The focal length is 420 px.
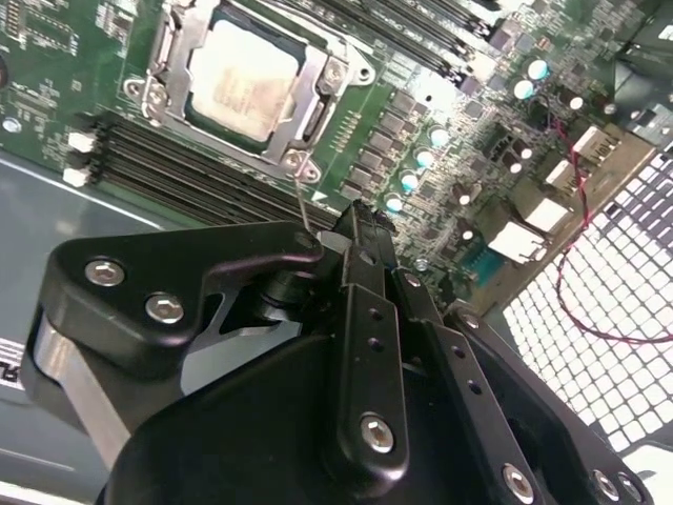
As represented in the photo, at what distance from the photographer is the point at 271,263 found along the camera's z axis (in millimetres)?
98

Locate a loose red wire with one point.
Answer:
[561, 266]

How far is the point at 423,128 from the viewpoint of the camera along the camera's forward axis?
0.202m

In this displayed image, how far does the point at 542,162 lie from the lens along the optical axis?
0.206m

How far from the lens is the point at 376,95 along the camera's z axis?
7.64 inches

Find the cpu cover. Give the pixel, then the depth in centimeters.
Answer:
(315,100), 19.1 centimeters

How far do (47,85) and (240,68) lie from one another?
0.097 metres

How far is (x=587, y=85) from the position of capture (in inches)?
7.39

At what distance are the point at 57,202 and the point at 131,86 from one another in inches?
2.78

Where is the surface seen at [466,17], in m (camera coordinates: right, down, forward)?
(0.055, -0.097, 0.172)

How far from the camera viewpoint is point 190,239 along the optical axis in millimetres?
89

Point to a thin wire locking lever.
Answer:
[301,201]

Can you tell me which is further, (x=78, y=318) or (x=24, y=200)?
(x=24, y=200)

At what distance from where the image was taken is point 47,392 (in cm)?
7.5

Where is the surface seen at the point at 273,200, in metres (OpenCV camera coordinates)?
(-0.033, -0.027, 0.225)

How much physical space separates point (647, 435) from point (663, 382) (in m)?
0.017

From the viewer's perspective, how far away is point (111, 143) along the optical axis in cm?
20.6

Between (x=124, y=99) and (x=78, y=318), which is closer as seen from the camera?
(x=78, y=318)

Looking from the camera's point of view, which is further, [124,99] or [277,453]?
[124,99]

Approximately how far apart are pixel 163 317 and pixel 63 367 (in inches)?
0.80
